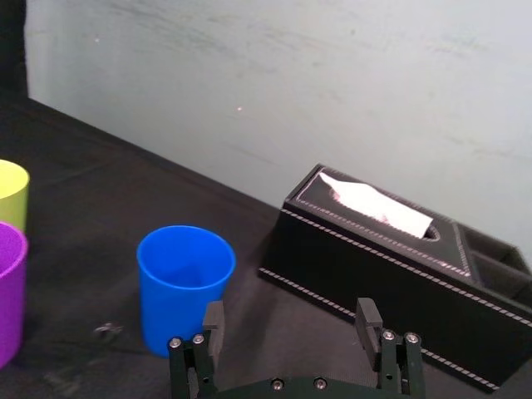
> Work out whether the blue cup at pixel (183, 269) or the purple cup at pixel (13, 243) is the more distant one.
the blue cup
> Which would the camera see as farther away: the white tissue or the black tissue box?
the white tissue
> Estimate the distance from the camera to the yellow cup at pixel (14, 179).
24.8 centimeters
